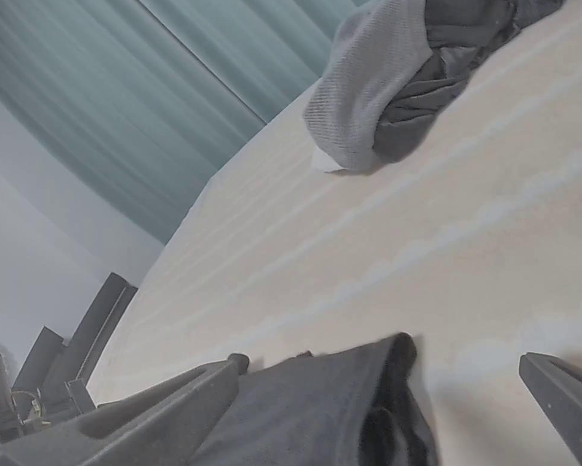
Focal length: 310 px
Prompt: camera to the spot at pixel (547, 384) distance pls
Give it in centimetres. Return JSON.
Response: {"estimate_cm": 6.2}

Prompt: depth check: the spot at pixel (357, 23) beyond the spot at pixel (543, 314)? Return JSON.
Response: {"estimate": true}

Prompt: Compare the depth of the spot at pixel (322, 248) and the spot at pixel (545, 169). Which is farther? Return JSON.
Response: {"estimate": "spot at pixel (322, 248)"}

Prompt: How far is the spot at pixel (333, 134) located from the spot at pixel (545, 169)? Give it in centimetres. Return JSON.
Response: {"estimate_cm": 18.2}

